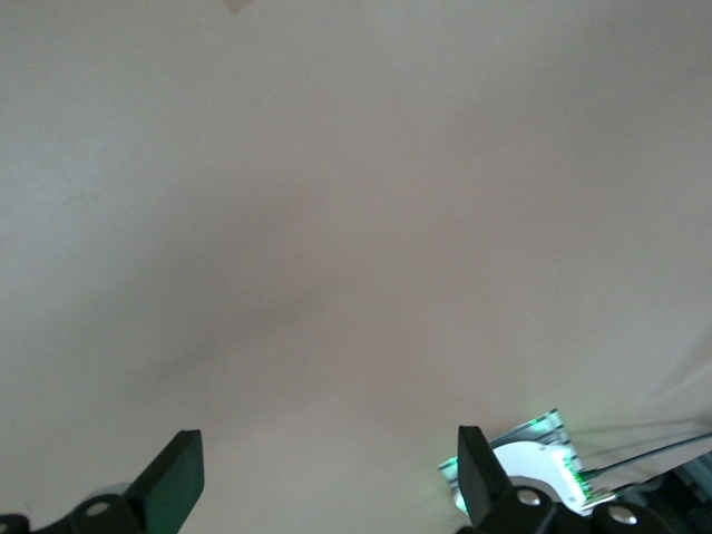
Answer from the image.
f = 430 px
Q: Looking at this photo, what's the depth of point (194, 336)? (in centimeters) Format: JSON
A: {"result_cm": 50.0}
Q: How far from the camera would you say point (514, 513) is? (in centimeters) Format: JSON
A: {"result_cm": 9.7}
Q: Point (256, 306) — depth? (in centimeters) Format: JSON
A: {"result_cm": 49.4}
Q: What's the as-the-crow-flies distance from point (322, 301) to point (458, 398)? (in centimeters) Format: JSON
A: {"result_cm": 24.9}
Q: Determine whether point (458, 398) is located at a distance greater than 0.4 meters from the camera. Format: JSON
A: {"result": true}
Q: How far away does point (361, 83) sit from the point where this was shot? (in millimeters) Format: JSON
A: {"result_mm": 410}
